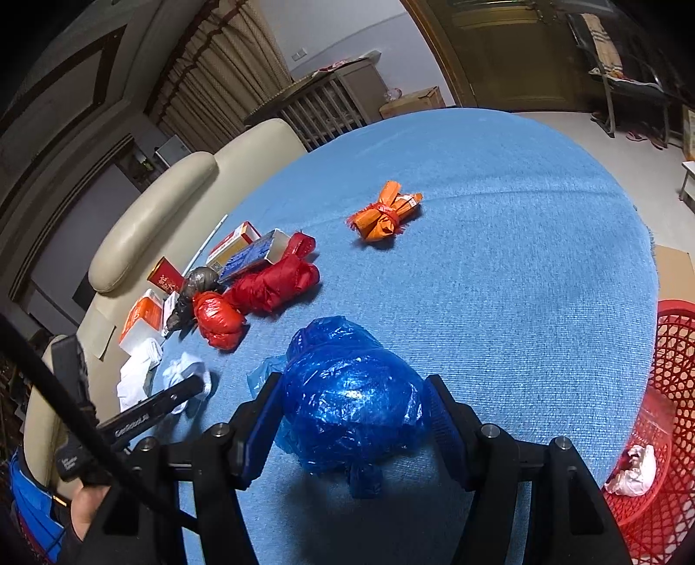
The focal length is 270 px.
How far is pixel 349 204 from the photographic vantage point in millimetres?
325

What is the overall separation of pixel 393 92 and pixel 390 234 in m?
2.375

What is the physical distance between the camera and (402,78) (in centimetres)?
170.3

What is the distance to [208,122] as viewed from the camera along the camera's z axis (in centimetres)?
269.8

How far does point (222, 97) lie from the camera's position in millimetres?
2298

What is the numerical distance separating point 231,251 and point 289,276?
173mm

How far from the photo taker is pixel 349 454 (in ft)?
0.303

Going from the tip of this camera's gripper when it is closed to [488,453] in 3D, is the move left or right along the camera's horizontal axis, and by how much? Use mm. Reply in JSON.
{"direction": "right", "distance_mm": 38}

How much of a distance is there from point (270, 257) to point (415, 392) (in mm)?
213

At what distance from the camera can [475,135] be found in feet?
0.957

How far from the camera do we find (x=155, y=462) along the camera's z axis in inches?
1.99

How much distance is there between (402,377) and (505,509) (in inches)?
2.63

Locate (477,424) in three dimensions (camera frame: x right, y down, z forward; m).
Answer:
(0.040, 0.038, 0.073)

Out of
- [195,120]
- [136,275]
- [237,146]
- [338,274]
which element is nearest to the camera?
[338,274]

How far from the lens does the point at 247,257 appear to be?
291 mm

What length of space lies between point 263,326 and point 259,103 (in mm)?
3321

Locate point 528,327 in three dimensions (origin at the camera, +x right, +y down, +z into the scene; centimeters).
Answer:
(10.2, 1.2, 12.9)

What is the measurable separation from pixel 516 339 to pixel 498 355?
0.048 ft

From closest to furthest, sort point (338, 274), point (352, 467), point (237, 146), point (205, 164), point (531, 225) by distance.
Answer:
1. point (352, 467)
2. point (531, 225)
3. point (338, 274)
4. point (205, 164)
5. point (237, 146)

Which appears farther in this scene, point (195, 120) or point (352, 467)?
point (195, 120)

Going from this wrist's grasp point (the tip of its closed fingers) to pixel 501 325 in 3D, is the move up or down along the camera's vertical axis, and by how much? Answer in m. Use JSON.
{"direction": "up", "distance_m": 0.025}

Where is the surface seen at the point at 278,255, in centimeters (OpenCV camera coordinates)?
(-7.8, -5.5, 27.6)

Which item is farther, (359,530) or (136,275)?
(136,275)

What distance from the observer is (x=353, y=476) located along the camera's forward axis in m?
0.099

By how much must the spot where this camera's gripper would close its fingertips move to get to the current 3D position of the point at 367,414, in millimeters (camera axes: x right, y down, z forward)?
(5, 3, -38)

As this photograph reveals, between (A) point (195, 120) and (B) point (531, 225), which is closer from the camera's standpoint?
(B) point (531, 225)

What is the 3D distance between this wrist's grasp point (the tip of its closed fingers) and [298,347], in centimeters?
3.3
